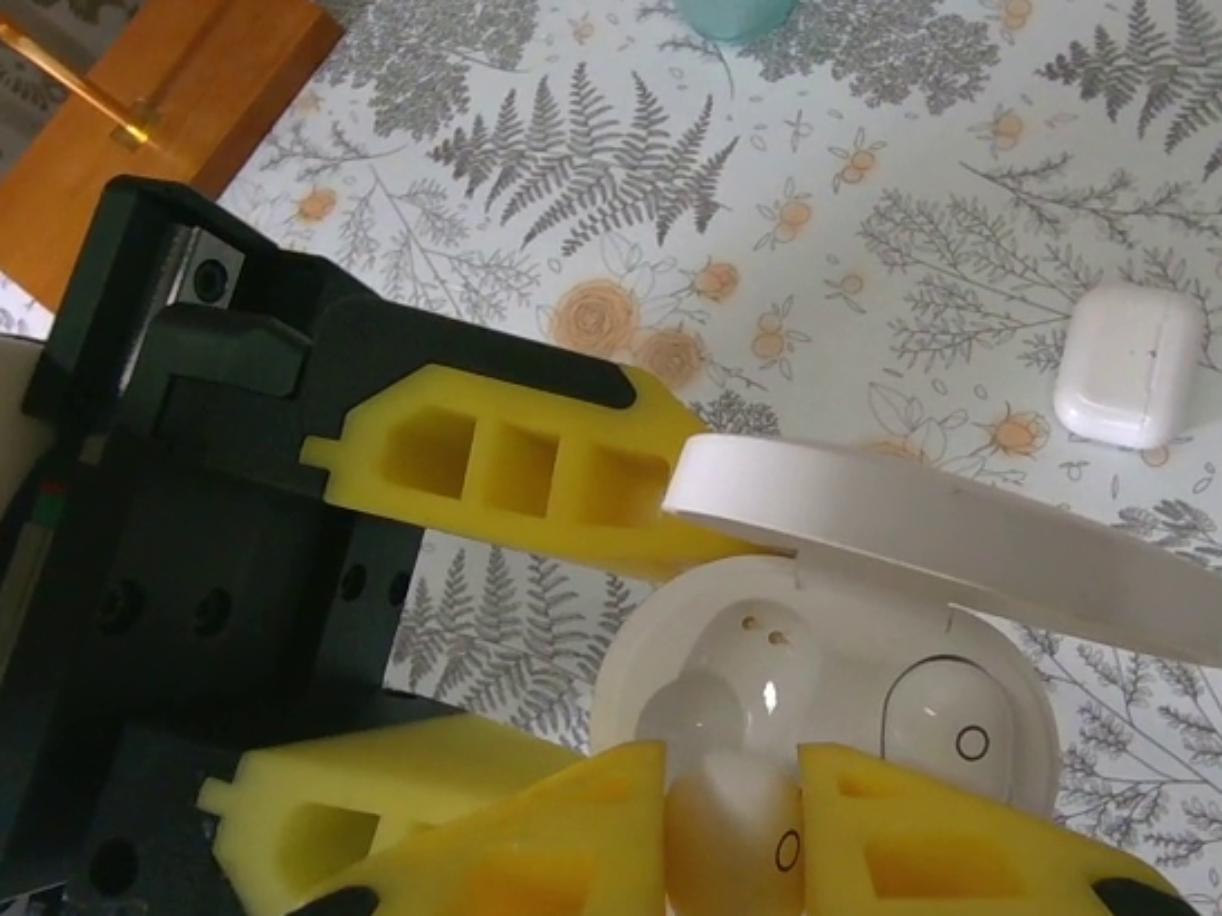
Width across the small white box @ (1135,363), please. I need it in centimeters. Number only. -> 4.4
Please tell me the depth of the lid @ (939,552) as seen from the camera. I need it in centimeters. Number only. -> 7.5
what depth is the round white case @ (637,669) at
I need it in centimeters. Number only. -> 10.1
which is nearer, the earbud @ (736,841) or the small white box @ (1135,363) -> earbud
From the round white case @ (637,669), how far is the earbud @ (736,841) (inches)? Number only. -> 0.9
